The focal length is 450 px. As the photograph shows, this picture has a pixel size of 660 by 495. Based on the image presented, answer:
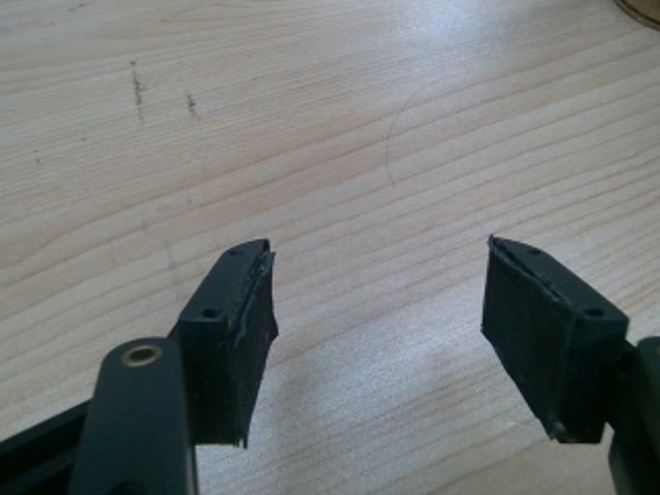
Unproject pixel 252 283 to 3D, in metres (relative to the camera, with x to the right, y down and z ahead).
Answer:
(-0.015, 0.007, 0.085)

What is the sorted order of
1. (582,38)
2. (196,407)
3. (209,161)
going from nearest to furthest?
(196,407)
(209,161)
(582,38)

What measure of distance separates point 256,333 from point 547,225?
0.369 ft

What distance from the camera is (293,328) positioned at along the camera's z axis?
13.8cm

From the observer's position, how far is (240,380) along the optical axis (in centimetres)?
7.4

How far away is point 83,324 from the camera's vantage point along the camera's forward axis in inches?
5.57

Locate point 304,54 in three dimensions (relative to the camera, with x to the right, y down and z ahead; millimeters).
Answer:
(-12, -86, 199)

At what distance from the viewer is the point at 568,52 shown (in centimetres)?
19.2

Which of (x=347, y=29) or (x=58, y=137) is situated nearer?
(x=58, y=137)

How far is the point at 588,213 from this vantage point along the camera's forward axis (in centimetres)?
15.3

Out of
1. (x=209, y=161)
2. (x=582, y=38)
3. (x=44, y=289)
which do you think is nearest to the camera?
(x=44, y=289)

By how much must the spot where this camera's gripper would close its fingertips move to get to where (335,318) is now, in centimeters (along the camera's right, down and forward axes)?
(-0.9, 1.4, 2.5)

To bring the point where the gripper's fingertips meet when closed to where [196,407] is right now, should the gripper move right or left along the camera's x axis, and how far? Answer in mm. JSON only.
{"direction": "left", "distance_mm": 32}

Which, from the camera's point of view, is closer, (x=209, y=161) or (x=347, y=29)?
(x=209, y=161)

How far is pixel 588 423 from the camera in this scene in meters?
0.07

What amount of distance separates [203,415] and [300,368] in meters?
0.06

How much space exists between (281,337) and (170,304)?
0.04 meters

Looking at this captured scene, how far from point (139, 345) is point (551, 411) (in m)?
0.07

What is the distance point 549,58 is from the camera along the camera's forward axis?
0.19 m

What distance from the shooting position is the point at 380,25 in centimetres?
20.6

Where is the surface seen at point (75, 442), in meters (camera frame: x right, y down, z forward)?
(-0.036, 0.028, 0.063)

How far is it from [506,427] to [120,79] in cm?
20.1

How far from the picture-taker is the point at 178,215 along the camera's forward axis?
16.0cm

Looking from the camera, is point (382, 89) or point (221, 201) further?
point (382, 89)

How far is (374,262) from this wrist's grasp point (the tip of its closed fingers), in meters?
0.03

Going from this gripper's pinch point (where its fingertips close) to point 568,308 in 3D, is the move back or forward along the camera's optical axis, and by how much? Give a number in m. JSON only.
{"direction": "back", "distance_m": 0.042}
